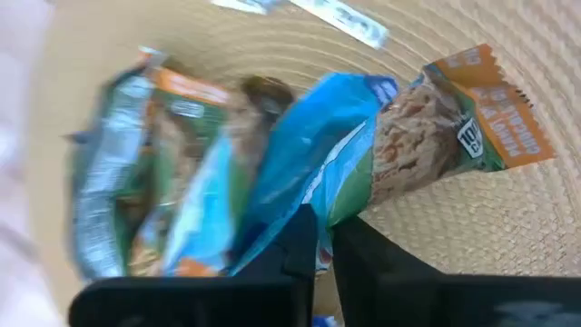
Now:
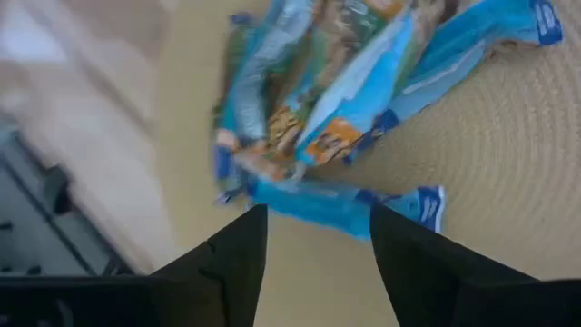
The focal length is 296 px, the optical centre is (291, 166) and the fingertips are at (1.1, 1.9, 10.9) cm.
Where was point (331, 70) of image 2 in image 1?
[181, 188]
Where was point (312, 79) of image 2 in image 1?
[161, 204]
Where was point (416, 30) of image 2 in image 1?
[233, 153]
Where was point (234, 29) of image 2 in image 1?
[78, 149]
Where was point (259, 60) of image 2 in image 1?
[93, 195]
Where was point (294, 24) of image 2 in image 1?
[123, 144]
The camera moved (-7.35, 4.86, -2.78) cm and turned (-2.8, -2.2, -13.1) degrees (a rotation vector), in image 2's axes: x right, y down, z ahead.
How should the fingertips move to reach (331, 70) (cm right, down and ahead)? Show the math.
Match in image 1: (181, 188)
Lens distortion: small
Corrected for the turn = (181, 188) rotated by (2.8, 2.2, 13.1) degrees = (193, 150)
Parallax in x = 193 - 331 = -138 px
Pixels from centre = 193 - 291 = -98 px
Depth = (focal length × move right - pixels from centre × move ahead) / parallax = (296 × (-7.35) - (-98) × (-2.78)) / (-138) = (-2175.6 - 272.44) / (-138) = -2448.04 / (-138) = 17.7 cm
Right of the camera = (x - centre x) × depth / focal length = (331 - 291) × 17.7 / 296 = 2.4 cm
Down from the camera = (y - centre y) × depth / focal length = (70 - 166) × 17.7 / 296 = -5.7 cm
From the fingertips = (right, down, depth) - fingertips = (2.4, -5.7, 17.7) - (1.1, 1.9, 10.9) = (1.3, -7.6, 6.8) cm
Between the fingers? no
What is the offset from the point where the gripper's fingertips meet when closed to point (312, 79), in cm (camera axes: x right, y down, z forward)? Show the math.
Match in image 1: (161, 204)
Lens distortion: small
Corrected for the turn = (161, 204) rotated by (2.8, 2.2, 13.1) degrees = (171, 160)
Parallax in x = 171 - 312 = -141 px
Pixels from centre = 171 - 291 = -120 px
Depth = (focal length × move right - pixels from centre × move ahead) / parallax = (296 × (-7.35) - (-120) × (-2.78)) / (-141) = (-2175.6 - 333.6) / (-141) = -2509.2 / (-141) = 17.8 cm
Right of the camera = (x - centre x) × depth / focal length = (312 - 291) × 17.8 / 296 = 1.3 cm
Down from the camera = (y - centre y) × depth / focal length = (79 - 166) × 17.8 / 296 = -5.2 cm
From the fingertips = (right, down, depth) - fingertips = (1.3, -5.2, 17.8) - (1.1, 1.9, 10.9) = (0.2, -7.1, 6.9) cm
Between the fingers? no
